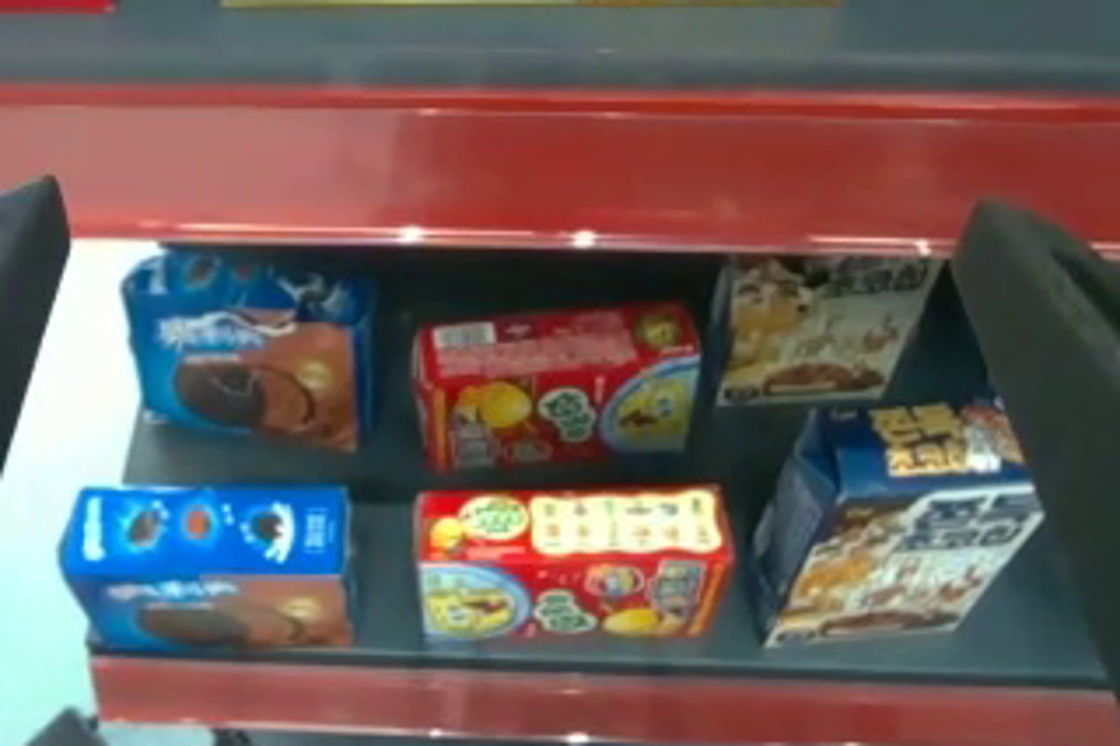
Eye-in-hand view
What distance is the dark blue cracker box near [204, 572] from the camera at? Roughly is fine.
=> around 50 cm
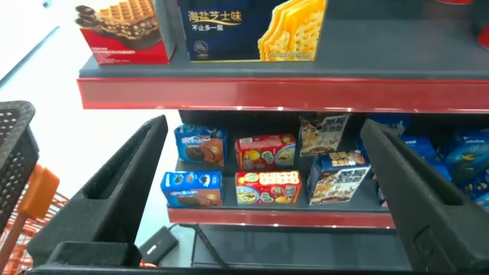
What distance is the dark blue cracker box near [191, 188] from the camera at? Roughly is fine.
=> around 52 cm
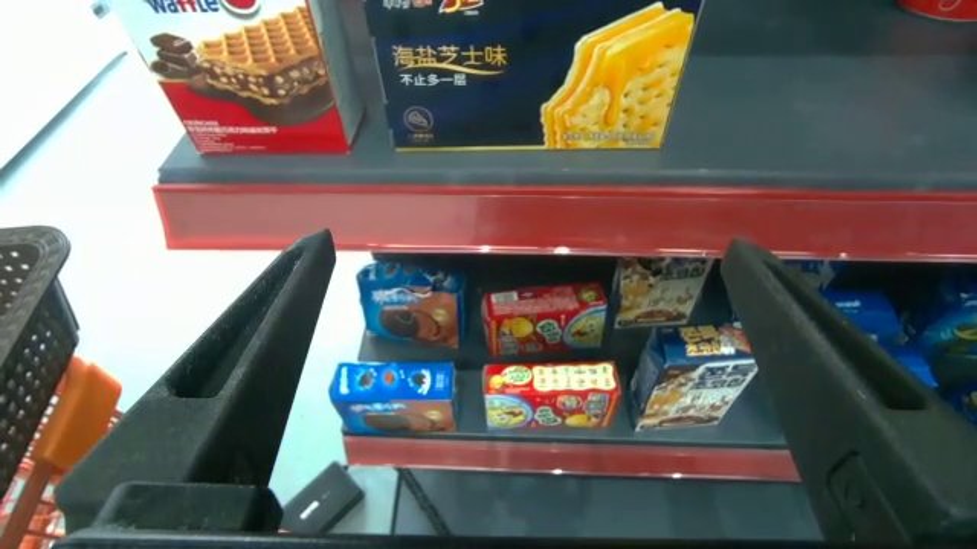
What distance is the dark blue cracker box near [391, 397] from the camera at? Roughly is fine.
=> around 50 cm
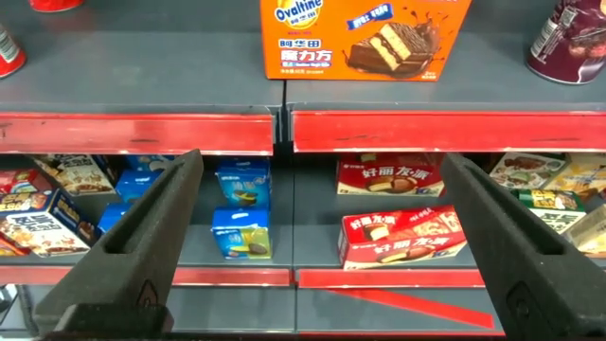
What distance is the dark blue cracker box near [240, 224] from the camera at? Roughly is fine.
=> around 53 cm
